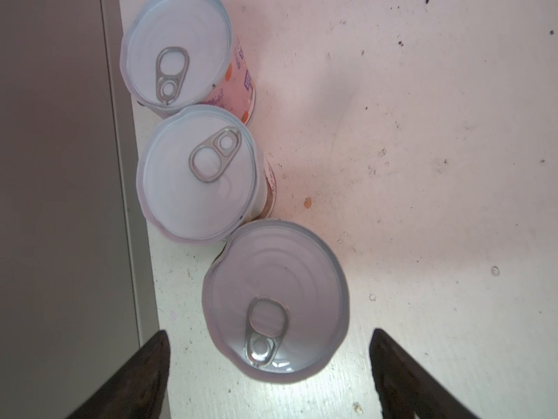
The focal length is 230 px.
What's the front-to-back distance from point (83, 226) to point (151, 289), relative to the camera? Round it.
0.04 m.
Checking: how far is point (98, 336) from my camera right now? Round it.
0.14 m.
Find the depth of point (28, 257). Round it.
0.11 m.
Please compute the straight-line distance between point (28, 257) and point (226, 279). Round it.
0.10 m.
Camera-to-point (226, 279) range? Round it.
0.12 m.
Can you tell how far point (393, 380) is from the camera? Round it.
0.08 m.
